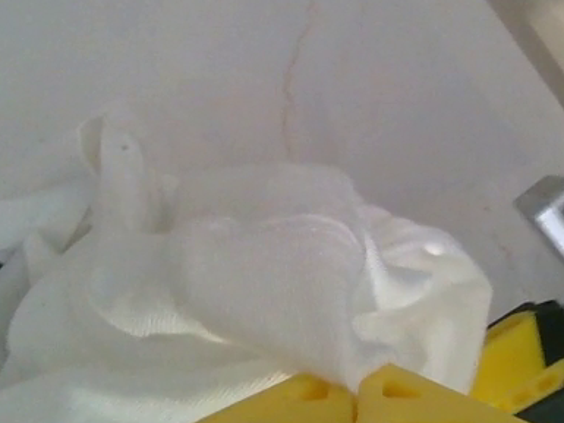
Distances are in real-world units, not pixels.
range point 248,114 to point 15,113: 13cm
range offset point 311,37 behind point 539,365: 15cm
nearer to lens (point 542,123 / point 248,114): point 248,114
distance point 539,365 to point 131,92: 27cm
point 131,92 z distance from camera: 34cm
point 15,113 camera distance: 31cm
depth to point 32,84: 32cm
